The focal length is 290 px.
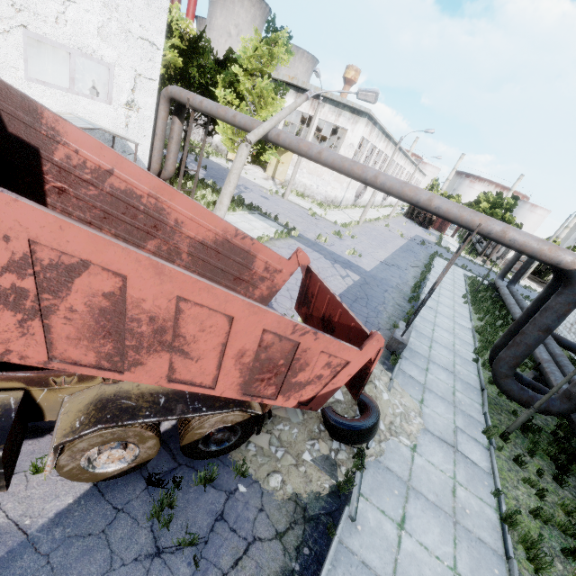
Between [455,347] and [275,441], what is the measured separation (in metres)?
10.7

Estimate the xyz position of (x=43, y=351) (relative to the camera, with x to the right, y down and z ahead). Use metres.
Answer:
(-2.19, 0.57, 2.59)

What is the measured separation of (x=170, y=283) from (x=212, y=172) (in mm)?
27099

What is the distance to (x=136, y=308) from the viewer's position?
8.86 ft

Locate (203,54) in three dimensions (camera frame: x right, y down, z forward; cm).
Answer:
(-530, -1471, 1814)

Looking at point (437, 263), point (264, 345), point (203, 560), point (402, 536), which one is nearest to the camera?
point (264, 345)

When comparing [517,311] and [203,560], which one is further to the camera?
[517,311]

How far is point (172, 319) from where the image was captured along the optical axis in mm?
2920

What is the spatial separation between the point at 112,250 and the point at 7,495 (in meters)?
4.15

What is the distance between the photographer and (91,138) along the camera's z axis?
4.24 meters

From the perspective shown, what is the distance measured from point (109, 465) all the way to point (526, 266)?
31.3 meters

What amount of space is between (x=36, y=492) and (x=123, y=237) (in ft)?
13.0

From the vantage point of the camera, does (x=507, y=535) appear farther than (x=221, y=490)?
Yes

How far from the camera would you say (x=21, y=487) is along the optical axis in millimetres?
3971

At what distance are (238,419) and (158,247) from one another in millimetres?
3469

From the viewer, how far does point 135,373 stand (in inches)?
123

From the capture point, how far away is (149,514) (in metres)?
4.09

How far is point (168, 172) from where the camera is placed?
50.4 feet

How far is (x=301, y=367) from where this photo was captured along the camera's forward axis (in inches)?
168

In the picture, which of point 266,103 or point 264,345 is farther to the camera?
point 266,103

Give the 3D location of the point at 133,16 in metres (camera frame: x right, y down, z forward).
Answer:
(-5.50, -9.67, 10.27)

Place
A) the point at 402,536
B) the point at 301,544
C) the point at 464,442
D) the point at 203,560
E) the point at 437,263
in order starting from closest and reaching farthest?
1. the point at 203,560
2. the point at 301,544
3. the point at 402,536
4. the point at 464,442
5. the point at 437,263

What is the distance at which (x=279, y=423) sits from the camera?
19.9ft
